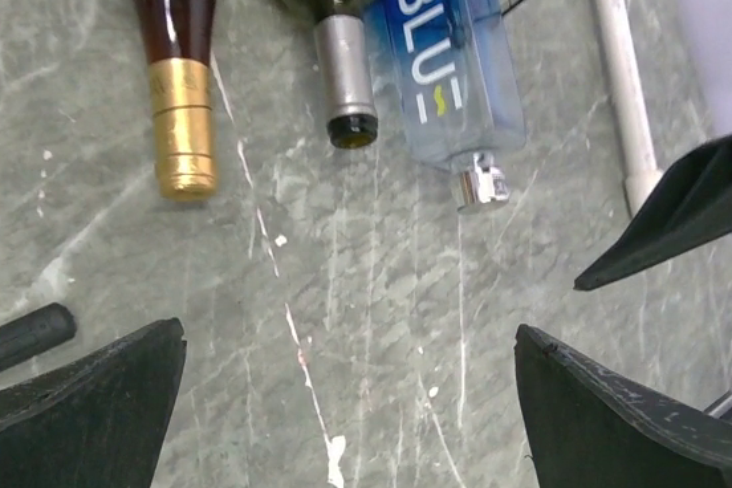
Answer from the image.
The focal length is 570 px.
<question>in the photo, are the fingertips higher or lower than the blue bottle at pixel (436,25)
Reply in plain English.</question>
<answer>The fingertips are lower in the photo.</answer>
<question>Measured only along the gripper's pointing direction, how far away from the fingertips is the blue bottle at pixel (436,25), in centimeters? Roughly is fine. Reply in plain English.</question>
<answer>Along the gripper's pointing direction, the blue bottle at pixel (436,25) lies ahead of the fingertips by 25 centimeters.</answer>
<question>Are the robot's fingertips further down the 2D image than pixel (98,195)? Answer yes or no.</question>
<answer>Yes.</answer>
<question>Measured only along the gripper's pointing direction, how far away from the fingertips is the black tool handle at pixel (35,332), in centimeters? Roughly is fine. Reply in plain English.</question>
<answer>Along the gripper's pointing direction, the black tool handle at pixel (35,332) lies ahead of the fingertips by 6 centimeters.</answer>
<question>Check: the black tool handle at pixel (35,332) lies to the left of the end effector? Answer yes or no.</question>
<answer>yes</answer>
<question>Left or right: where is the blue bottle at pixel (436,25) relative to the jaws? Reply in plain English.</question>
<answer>Relative to the end effector, the blue bottle at pixel (436,25) falls on the right.</answer>
